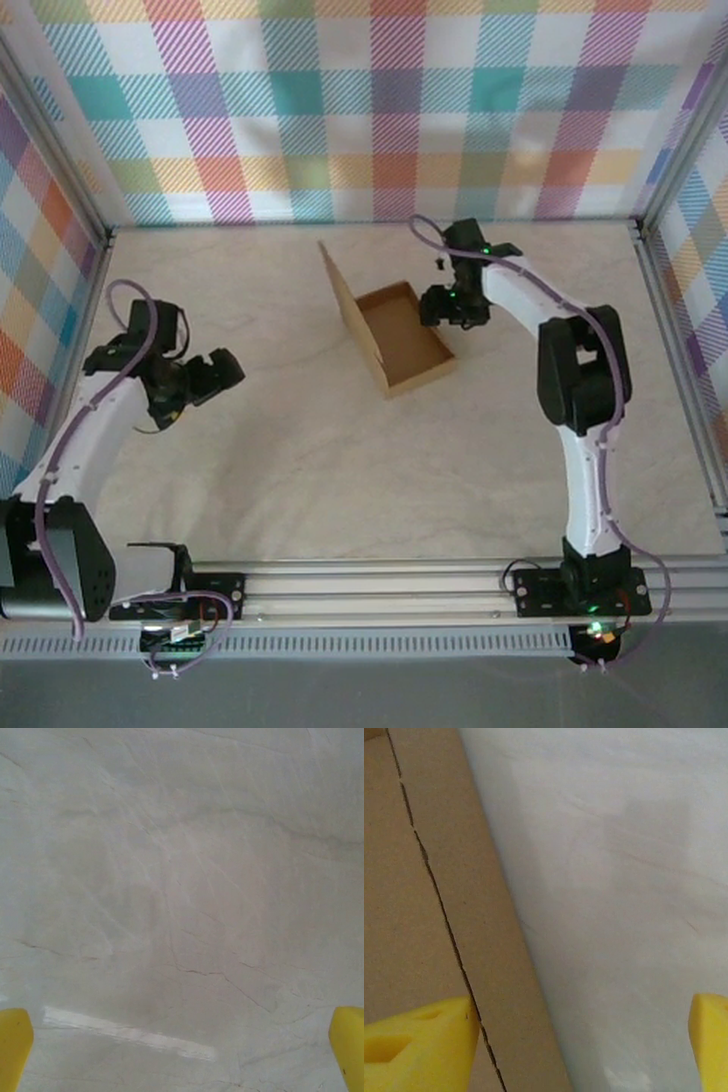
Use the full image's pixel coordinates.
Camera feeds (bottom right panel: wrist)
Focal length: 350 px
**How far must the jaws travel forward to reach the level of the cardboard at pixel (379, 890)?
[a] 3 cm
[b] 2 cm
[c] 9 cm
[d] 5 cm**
d

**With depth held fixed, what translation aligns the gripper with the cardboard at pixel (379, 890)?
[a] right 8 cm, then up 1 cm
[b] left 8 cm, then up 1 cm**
b

